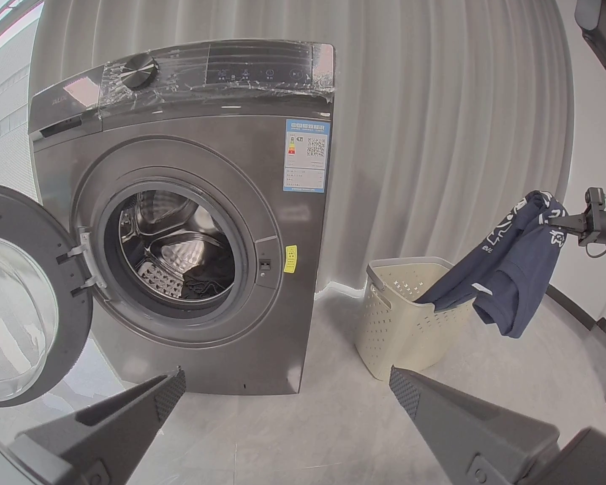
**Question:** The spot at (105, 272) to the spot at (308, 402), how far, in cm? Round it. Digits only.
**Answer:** 65

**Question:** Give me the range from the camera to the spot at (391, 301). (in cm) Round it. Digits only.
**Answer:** 57

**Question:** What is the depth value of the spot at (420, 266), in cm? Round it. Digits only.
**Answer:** 79

